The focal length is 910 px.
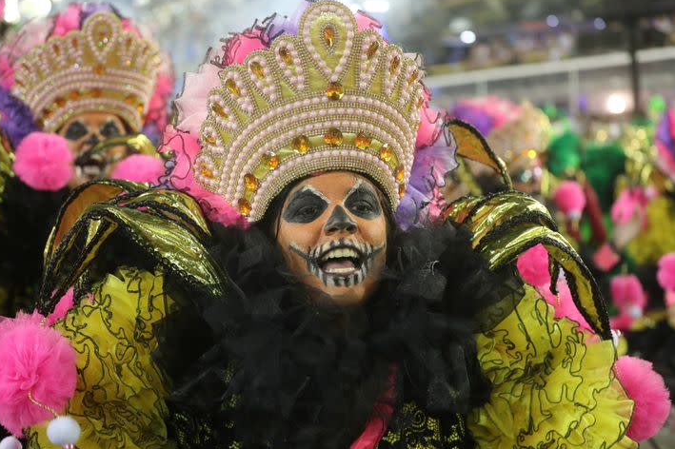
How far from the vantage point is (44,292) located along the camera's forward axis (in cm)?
229

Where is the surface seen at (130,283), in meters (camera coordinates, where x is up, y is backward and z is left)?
(-0.14, -2.13, 0.49)

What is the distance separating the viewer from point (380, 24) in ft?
7.72

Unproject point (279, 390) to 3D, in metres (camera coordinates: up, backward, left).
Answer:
(-0.35, -1.93, 0.12)

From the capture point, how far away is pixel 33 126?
3.90 metres

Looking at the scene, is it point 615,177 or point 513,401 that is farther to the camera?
point 615,177

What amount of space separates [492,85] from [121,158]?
32.1 feet

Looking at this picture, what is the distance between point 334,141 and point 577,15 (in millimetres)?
11448

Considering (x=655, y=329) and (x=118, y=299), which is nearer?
(x=118, y=299)

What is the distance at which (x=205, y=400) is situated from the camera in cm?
200

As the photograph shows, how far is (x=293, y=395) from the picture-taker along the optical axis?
6.32 ft

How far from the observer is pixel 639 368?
87.2 inches

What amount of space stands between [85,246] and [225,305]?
0.39 meters

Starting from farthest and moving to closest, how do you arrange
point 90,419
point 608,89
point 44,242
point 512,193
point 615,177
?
point 608,89 → point 615,177 → point 44,242 → point 512,193 → point 90,419

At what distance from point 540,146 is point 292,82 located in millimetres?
3843

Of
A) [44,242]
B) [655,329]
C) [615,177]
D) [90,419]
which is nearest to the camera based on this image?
[90,419]

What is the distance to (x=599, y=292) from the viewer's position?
2.18 m

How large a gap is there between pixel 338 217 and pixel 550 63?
10.6 metres

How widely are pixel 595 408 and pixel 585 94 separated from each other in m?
10.4

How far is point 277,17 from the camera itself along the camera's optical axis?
2.34m

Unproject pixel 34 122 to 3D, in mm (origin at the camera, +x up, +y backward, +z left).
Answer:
(438, -3883, 1296)

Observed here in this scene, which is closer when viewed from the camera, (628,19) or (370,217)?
(370,217)

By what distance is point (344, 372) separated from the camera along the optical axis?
1.98 m
